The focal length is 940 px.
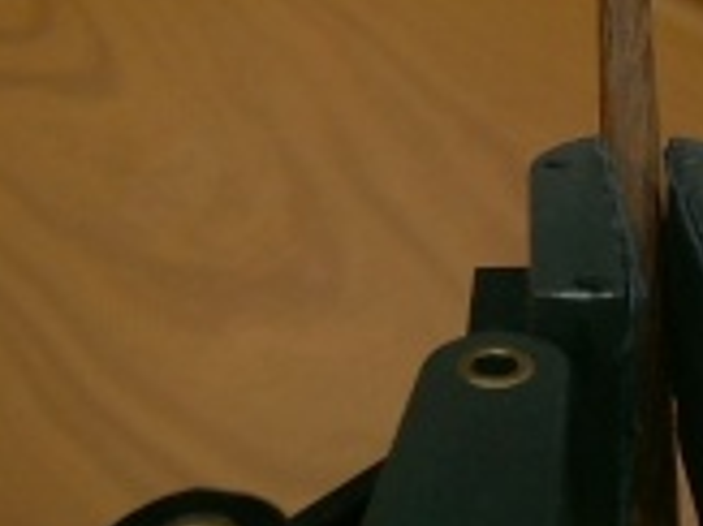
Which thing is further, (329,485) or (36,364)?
(36,364)

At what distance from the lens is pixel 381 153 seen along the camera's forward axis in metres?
0.234

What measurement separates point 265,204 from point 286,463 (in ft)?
0.213

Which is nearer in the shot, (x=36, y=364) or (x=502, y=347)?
(x=502, y=347)

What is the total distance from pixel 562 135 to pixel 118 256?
10.9cm

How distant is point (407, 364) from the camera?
0.203 metres

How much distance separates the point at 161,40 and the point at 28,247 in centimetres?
6.9

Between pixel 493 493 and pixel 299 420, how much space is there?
5.73 inches

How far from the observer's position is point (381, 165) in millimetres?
232

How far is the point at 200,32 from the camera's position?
10.72 inches

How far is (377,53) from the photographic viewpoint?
0.253 metres

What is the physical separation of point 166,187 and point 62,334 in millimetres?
42

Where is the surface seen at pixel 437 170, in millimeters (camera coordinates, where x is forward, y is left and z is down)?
(228, -21, -22)

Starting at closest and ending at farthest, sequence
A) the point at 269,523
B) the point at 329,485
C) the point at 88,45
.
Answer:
the point at 269,523
the point at 329,485
the point at 88,45

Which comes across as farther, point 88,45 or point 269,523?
point 88,45

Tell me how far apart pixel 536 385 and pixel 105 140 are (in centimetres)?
20.7

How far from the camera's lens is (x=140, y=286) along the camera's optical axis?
23.0 centimetres

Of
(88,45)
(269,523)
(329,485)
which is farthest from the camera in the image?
(88,45)

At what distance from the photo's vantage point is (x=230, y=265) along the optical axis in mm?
227

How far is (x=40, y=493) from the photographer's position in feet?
0.688

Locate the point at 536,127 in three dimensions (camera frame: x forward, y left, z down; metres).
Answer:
(0.228, -0.046, -0.034)

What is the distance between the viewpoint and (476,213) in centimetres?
21.9

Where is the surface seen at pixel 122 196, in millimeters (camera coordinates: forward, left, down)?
(246, 54, -17)
